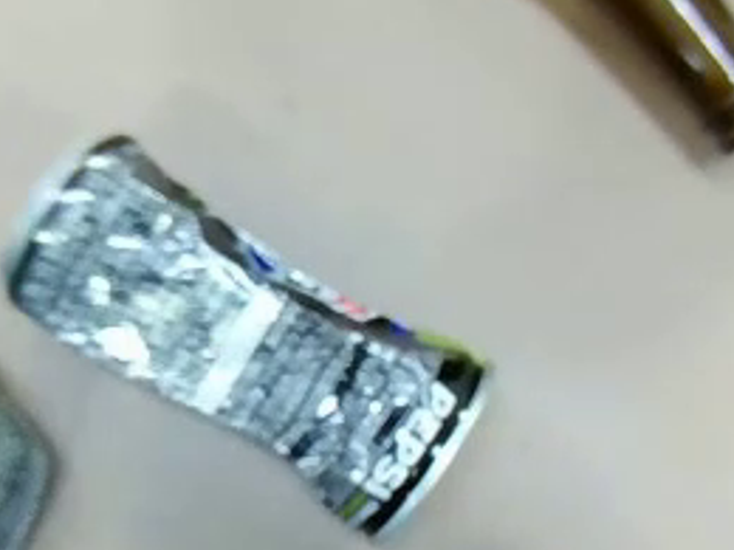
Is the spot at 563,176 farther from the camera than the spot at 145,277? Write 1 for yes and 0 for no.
1
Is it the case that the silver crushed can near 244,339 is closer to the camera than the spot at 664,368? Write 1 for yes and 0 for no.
1
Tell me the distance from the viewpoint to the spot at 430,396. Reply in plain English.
0.214 m.
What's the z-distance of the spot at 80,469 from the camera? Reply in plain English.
0.251 m or so.
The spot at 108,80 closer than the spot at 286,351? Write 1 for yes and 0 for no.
0
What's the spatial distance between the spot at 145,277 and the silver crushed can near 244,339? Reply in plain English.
Approximately 0.026 m.
